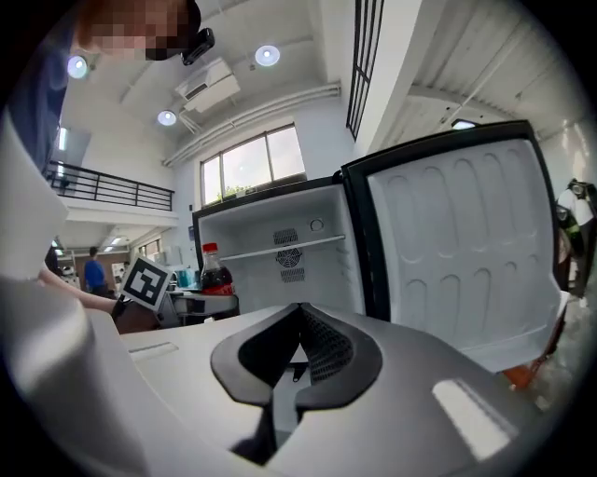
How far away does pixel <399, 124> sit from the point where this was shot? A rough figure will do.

160 centimetres.

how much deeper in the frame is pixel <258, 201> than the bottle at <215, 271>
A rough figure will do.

8 centimetres.

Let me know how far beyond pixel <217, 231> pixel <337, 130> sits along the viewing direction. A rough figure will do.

254 centimetres.

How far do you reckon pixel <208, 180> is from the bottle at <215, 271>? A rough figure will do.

506 centimetres.

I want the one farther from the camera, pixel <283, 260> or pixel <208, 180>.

Pixel <208, 180>.

